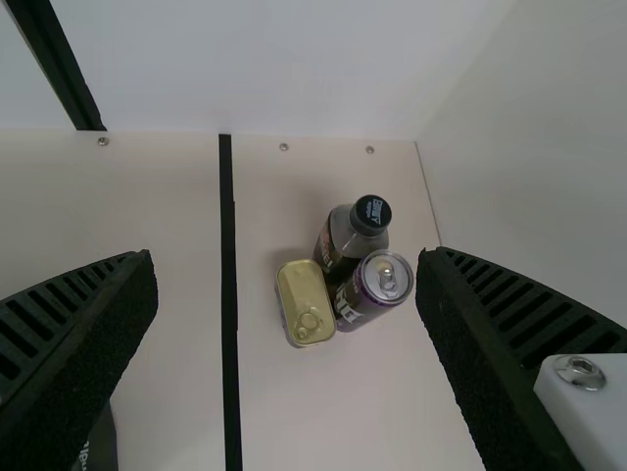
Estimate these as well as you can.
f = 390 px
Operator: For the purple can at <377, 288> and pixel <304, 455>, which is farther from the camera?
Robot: Pixel <304, 455>
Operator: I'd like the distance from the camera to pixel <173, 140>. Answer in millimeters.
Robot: 559 mm
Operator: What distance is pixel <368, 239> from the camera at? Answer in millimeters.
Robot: 401 mm
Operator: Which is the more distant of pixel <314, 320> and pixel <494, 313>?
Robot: Pixel <314, 320>
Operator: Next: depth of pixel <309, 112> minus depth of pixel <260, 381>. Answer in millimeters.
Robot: 105 mm
